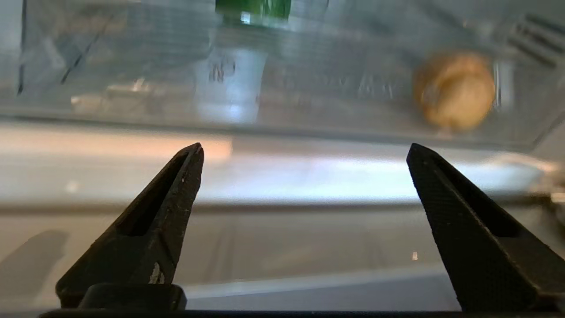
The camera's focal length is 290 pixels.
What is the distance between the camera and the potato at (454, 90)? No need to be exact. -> 25 cm
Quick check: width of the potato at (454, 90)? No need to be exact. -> 7 cm
